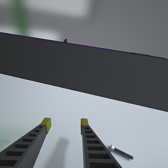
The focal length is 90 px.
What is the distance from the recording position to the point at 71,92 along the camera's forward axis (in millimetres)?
195

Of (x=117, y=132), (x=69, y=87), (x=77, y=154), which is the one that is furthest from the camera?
(x=69, y=87)

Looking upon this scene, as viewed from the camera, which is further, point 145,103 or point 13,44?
point 13,44

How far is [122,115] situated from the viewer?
17.6 centimetres

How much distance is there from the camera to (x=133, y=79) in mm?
299

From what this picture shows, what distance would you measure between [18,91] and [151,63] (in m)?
0.57

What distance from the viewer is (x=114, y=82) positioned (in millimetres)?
265

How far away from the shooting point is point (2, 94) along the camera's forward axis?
15.4cm

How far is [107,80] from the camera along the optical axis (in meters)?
0.27

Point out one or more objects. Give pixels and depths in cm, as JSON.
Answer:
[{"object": "bolt", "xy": [120, 152], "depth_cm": 12.0}]

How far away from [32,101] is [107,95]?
15.9 cm

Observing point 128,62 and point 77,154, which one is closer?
point 77,154

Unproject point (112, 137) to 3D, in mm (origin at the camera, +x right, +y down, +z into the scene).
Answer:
(42, 79, 138)

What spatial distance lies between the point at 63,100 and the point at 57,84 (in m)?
0.05

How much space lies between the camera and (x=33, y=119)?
131mm

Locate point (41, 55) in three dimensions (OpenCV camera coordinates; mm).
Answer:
(-158, -104, 319)

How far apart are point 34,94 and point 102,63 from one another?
0.28 m

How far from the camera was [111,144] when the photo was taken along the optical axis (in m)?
0.13
